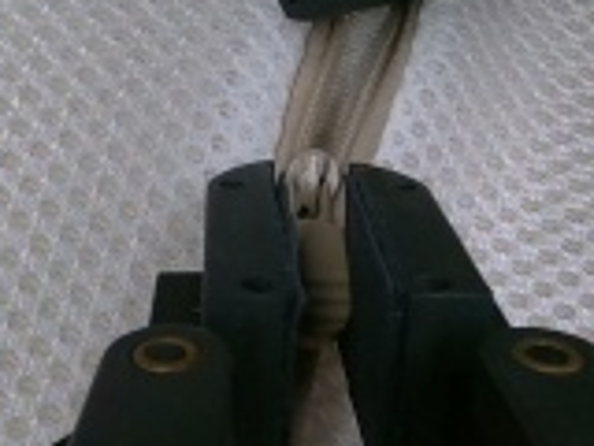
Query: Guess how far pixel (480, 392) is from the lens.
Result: Roughly 6.9 cm.
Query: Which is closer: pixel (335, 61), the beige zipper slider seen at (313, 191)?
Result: The beige zipper slider seen at (313, 191).
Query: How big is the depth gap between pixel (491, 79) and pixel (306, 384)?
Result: Roughly 2.6 cm.
